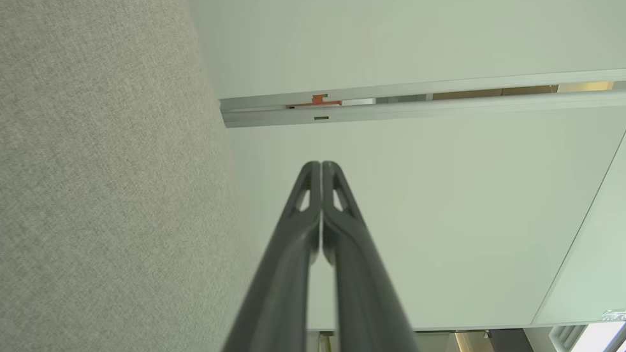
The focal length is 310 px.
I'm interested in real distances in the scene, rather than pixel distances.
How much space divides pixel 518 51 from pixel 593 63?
17.7cm

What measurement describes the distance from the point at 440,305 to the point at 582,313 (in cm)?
58.7

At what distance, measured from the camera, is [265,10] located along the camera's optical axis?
0.624m

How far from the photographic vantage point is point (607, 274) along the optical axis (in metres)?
1.069

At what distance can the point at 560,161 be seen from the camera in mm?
799

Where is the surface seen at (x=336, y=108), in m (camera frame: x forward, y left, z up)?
(0.739, -0.056, 0.163)

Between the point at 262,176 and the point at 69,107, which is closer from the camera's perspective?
the point at 69,107

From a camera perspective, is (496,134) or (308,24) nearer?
(308,24)

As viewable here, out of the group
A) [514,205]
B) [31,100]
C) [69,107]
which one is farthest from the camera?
[514,205]

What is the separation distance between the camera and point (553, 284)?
1096 millimetres

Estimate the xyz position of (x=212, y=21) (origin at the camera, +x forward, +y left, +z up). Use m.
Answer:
(0.640, 0.215, 0.332)

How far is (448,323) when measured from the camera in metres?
1.209

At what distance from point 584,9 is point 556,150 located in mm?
338

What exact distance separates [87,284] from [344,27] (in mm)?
619

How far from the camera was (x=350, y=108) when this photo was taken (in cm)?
73.7

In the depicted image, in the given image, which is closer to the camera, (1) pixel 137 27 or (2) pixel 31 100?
(2) pixel 31 100

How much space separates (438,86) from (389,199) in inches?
13.19

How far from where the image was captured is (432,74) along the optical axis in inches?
26.99

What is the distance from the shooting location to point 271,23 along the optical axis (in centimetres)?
63.7

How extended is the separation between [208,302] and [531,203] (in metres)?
0.898

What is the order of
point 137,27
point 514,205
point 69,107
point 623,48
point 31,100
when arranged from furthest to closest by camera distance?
point 514,205
point 623,48
point 137,27
point 69,107
point 31,100

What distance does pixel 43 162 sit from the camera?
168mm

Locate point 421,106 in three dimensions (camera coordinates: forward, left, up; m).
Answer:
(0.726, -0.256, 0.165)
